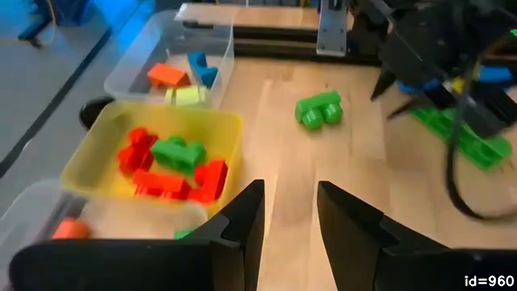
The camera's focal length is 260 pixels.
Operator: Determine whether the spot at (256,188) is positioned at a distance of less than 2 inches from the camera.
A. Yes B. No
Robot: B
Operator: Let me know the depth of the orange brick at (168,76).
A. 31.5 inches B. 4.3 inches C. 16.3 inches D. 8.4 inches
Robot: C
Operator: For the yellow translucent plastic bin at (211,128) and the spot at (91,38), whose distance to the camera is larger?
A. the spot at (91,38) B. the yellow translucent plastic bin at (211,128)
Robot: A
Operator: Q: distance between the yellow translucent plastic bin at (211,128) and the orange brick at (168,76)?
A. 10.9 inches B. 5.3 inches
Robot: B
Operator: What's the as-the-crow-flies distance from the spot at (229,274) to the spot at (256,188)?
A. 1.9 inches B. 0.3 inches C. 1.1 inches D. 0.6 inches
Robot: A
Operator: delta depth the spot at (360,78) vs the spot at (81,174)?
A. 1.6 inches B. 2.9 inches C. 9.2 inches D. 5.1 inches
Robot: D
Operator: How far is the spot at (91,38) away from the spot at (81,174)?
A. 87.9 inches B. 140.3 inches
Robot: A
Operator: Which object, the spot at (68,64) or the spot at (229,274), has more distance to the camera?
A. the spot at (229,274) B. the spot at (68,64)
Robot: B
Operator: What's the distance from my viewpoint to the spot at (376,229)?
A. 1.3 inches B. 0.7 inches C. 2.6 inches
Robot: C
